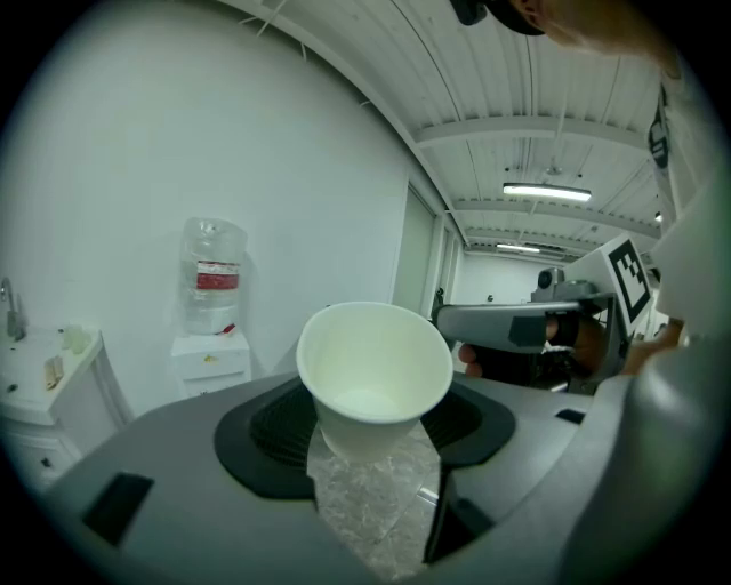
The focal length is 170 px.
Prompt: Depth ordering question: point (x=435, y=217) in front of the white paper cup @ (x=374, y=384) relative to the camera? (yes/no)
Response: No

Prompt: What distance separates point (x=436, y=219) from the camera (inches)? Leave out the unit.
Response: 123.4

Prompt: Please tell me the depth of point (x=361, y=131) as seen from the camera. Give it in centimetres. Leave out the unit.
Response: 117.7

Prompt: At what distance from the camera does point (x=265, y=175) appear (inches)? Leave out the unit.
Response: 29.7

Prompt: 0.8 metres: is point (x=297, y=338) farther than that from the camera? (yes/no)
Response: Yes

